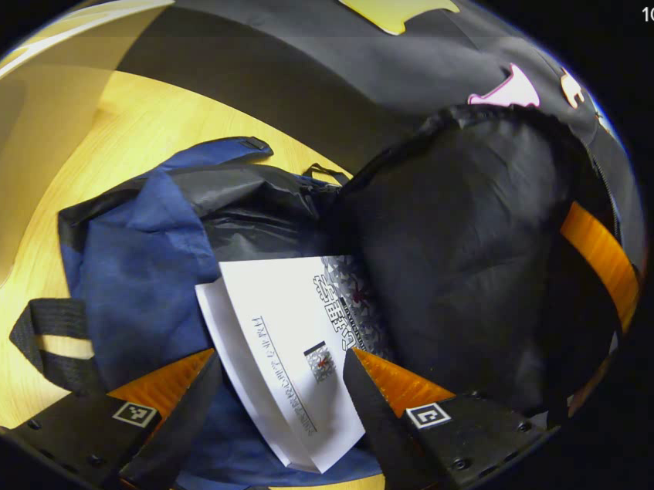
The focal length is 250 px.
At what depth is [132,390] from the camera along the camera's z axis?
0.064 metres

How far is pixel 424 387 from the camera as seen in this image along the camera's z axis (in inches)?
3.77

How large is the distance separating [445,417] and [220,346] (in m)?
0.135

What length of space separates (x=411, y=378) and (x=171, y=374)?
0.124 meters

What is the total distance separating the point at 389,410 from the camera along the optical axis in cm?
8.0

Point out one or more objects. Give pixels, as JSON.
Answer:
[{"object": "blue schoolbag", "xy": [135, 284]}, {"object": "white book", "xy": [278, 338]}]

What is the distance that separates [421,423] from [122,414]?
4.12 inches

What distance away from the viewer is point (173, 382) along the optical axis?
0.082 metres

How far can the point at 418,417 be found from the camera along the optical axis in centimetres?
6.4

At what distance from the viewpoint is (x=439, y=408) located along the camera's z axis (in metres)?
0.067

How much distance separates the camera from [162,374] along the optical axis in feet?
0.283

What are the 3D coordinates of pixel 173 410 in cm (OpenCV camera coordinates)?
(-5.6, 7.3, 6.1)

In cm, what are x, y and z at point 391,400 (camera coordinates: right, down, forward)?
(3.2, 7.6, 8.6)

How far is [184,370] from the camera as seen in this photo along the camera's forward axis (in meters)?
0.098
